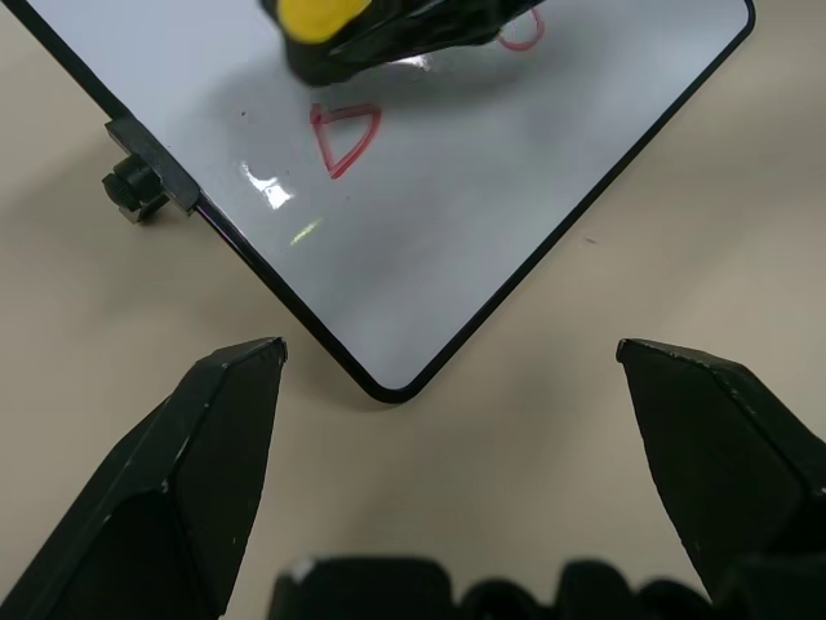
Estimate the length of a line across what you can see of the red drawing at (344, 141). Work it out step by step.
Actual size ~ 2.2 cm
Endpoints: (344, 172), (346, 108)
Size in the image = sqrt((346 - 344)**2 + (172 - 108)**2) = 64 px
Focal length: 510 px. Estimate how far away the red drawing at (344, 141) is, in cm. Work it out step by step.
Depth = focal length * actual size / size in the image = 510 * 2.2 / 64 = 17.5 cm
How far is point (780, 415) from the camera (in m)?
0.07
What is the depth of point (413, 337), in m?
0.17
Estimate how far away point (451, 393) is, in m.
0.18
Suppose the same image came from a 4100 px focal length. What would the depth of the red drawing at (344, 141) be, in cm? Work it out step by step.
Depth = focal length * actual size / size in the image = 4100 * 2.2 / 64 = 140.9 cm
